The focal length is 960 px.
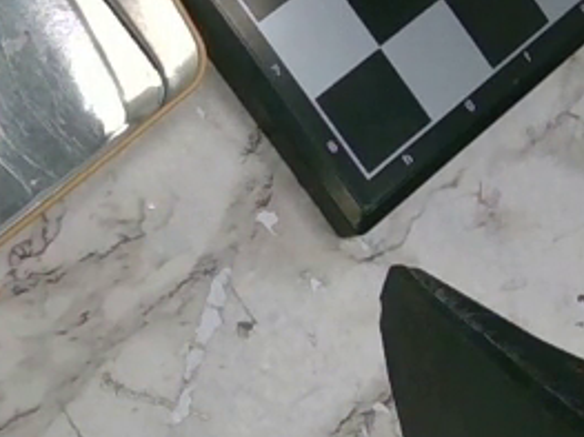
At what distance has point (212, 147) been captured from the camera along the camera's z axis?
329 millimetres

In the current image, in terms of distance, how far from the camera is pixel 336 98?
0.330 meters

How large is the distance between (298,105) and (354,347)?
3.44 inches

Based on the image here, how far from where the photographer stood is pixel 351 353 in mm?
345

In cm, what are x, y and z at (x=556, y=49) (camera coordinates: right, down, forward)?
(9.5, -6.2, 36.7)

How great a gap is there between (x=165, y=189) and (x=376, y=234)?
79 millimetres

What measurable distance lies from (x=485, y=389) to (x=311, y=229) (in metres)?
0.231

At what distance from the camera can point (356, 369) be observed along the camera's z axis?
0.345 m

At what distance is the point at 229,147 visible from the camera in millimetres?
332

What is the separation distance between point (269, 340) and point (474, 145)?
0.108 meters

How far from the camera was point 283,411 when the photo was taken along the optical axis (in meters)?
0.334

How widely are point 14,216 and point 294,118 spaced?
98 mm

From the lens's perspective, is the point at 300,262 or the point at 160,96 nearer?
the point at 160,96

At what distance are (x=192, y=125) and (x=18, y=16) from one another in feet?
0.225

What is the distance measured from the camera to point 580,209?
15.23 inches

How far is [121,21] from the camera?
1.031ft

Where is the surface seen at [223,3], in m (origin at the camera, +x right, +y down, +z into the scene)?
(-0.023, -0.071, 0.316)

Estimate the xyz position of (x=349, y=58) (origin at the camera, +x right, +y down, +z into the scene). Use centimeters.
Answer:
(1.9, -5.5, 33.3)

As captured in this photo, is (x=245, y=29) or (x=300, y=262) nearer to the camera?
(x=245, y=29)

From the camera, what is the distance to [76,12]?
1.016ft
